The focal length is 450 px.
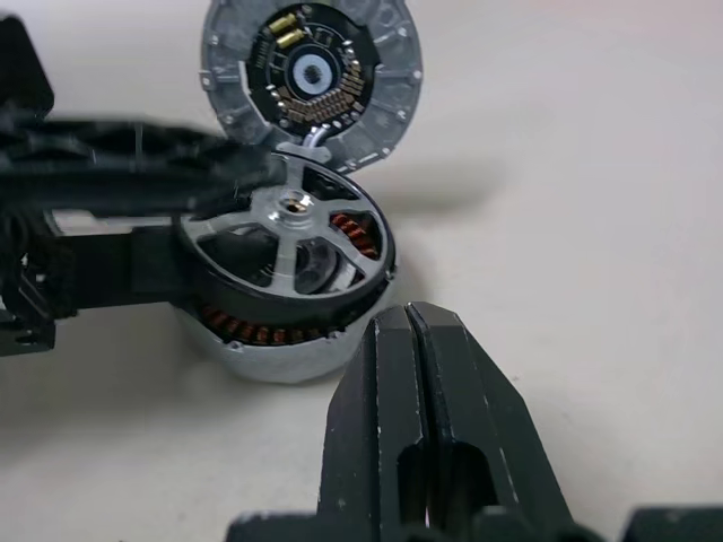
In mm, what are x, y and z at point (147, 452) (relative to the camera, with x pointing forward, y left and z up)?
(153, 72, -63)

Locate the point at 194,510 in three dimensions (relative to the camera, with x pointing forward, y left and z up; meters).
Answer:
(0.142, 0.052, -0.077)

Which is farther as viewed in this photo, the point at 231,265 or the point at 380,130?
the point at 380,130

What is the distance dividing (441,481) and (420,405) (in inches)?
0.43

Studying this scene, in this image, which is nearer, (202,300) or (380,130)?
(202,300)

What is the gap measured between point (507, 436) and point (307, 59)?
0.168 meters

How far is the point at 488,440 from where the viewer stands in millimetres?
61

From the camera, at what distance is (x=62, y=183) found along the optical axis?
9.7 centimetres

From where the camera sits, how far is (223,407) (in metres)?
0.164

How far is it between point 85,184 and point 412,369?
0.082 m

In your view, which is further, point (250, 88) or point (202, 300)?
point (250, 88)

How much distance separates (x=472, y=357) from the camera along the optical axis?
0.074 meters

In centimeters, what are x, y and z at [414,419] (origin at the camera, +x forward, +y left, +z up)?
(6.3, -0.8, -2.1)

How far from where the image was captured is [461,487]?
6.3cm

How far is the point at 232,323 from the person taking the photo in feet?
0.487

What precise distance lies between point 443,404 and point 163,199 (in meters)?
0.079

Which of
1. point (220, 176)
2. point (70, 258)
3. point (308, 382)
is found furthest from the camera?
point (308, 382)

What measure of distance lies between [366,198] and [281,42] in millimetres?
71

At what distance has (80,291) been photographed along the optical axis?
0.455ft

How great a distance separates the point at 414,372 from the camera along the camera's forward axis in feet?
0.233

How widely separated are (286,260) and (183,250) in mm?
33

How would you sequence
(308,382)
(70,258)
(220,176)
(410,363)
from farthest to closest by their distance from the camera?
(308,382) → (70,258) → (220,176) → (410,363)

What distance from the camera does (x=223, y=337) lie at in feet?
0.483
